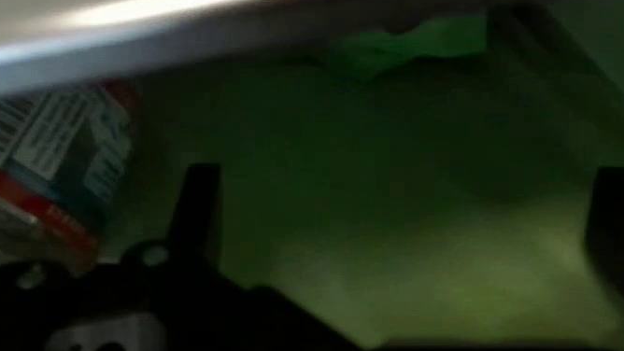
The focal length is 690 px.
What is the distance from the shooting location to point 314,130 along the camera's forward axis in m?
0.208

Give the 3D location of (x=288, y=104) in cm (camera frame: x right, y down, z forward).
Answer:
(-0.8, -2.3, 21.8)

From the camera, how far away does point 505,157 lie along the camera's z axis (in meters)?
0.194

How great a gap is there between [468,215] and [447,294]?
0.082 ft

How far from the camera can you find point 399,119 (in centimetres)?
20.8

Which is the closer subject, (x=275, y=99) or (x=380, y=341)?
(x=380, y=341)

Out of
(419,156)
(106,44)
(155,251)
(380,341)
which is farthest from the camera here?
(419,156)

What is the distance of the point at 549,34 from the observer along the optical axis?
213 millimetres

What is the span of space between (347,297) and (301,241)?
0.021 meters

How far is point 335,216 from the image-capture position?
184mm

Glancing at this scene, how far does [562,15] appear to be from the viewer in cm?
20.9

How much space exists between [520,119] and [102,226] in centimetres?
12.1

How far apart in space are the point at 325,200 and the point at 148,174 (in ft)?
0.173

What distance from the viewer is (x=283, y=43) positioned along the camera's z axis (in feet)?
0.200

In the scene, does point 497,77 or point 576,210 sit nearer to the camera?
point 576,210

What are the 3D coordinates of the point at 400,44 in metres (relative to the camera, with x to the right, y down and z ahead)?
(0.028, -0.042, 0.218)

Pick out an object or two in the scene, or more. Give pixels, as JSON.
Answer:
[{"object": "packet", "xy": [409, 45]}]

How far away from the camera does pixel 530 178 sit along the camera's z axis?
0.617 feet
